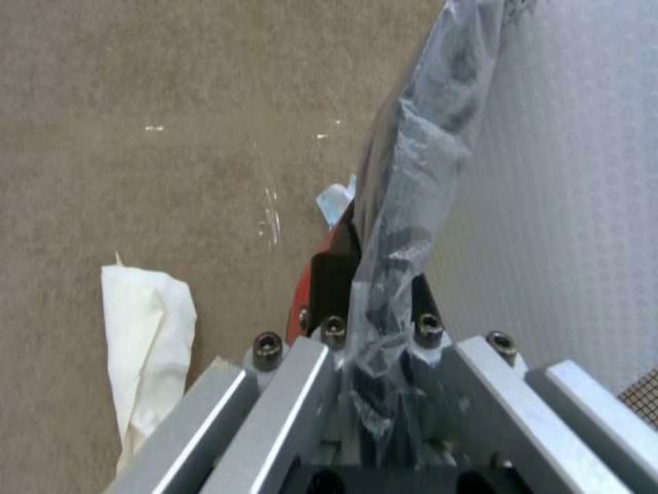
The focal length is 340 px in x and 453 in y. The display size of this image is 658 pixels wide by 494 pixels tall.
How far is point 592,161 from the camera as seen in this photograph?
15.4 cm

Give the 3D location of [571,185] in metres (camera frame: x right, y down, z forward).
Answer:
(0.116, -0.022, 0.160)

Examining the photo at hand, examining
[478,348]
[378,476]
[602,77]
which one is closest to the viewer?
[378,476]

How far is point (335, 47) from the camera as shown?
24.06 inches

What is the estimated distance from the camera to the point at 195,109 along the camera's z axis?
503 mm

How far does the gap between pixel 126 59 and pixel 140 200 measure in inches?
7.80

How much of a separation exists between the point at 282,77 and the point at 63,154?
0.323 metres

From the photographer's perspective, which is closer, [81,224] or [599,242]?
[599,242]

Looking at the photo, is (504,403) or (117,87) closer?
(504,403)

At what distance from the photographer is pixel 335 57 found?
1.977 ft

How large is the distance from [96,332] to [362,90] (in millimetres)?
476

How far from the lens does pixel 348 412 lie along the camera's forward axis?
9.5 centimetres

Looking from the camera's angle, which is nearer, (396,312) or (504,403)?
(504,403)

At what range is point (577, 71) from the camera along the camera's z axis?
0.464ft

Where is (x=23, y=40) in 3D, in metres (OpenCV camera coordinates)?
(-0.451, -0.226, 0.484)

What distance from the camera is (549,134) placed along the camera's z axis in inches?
6.02

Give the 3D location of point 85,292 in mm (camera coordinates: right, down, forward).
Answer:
(-286, 41, 383)

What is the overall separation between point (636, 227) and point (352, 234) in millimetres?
141

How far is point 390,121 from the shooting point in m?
0.109

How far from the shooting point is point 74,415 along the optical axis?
340 millimetres

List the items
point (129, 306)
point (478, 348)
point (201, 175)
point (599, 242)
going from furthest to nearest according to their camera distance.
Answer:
point (201, 175)
point (129, 306)
point (599, 242)
point (478, 348)

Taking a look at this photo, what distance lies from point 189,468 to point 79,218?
454 millimetres

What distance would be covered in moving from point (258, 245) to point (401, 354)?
371 mm
